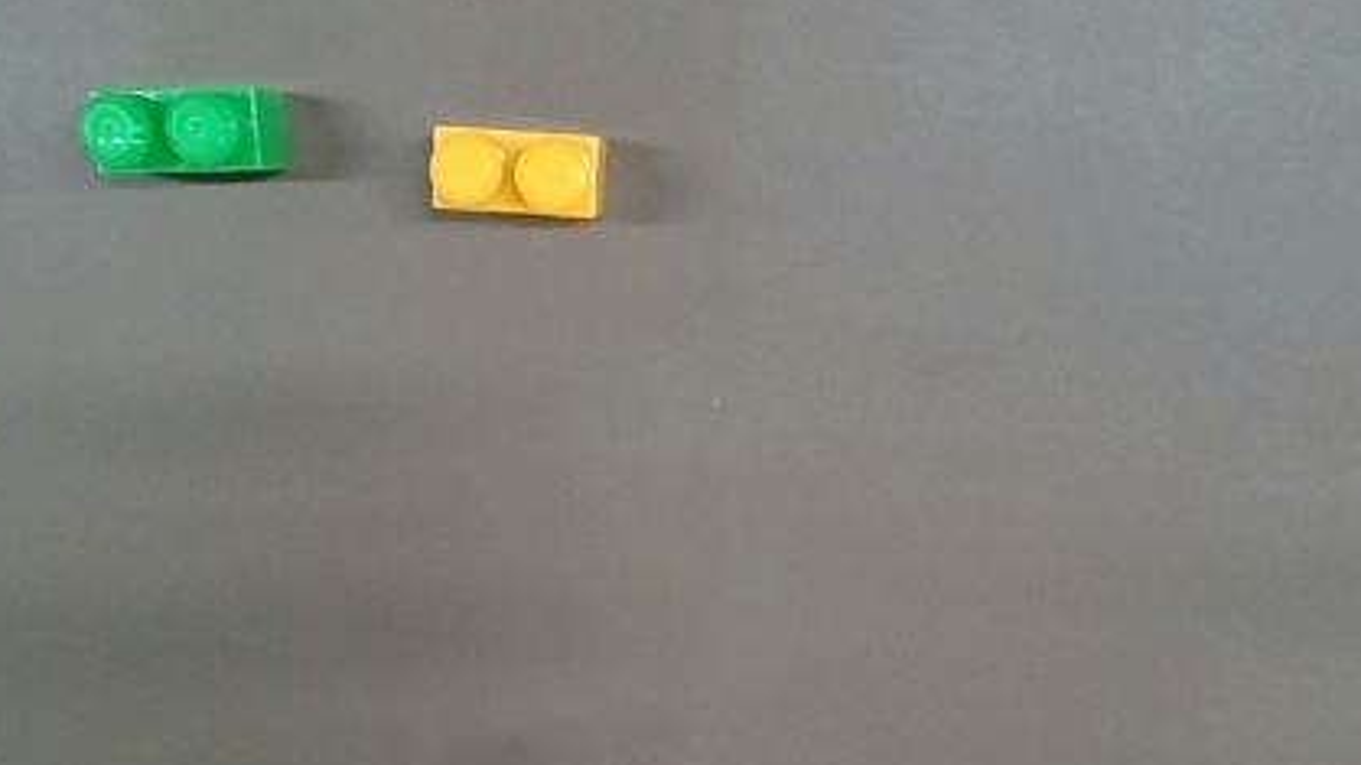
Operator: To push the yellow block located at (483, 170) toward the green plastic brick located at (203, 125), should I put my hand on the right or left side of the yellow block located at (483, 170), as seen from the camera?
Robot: right
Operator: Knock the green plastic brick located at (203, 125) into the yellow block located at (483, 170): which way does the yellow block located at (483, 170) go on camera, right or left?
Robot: right
